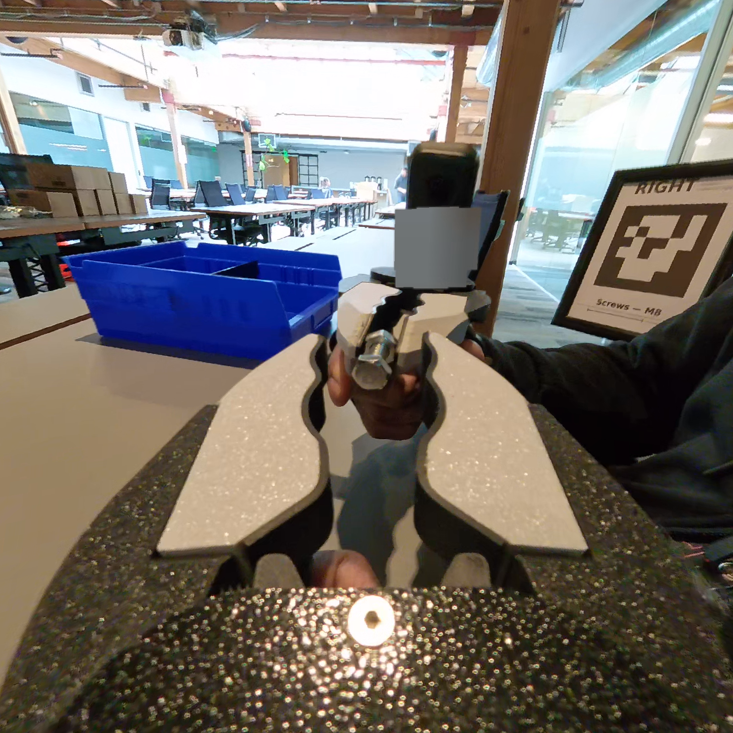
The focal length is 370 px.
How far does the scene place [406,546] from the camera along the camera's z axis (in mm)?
224

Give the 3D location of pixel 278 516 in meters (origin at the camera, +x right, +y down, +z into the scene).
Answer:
(-0.016, 0.028, 0.067)

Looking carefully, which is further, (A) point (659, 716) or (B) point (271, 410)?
(B) point (271, 410)

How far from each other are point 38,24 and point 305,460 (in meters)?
8.17

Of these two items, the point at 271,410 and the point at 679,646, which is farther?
the point at 271,410

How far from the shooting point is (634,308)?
64.8 cm

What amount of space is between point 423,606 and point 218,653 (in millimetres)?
27

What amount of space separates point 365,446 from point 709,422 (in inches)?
9.87

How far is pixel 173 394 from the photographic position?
374mm

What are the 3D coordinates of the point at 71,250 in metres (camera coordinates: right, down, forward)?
(-1.775, -0.697, 2.287)

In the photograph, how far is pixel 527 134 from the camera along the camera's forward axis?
4.869ft

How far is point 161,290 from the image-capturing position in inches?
17.24

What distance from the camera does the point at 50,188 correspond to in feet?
7.40

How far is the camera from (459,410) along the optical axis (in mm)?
92

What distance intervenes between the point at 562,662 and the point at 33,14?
26.573ft

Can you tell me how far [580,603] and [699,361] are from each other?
368 millimetres

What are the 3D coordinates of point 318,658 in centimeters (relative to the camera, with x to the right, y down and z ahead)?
(-0.6, 3.7, 4.6)

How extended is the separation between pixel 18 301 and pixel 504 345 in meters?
0.75

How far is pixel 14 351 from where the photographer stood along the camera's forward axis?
17.69 inches

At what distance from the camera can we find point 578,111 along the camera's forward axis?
403.4 centimetres
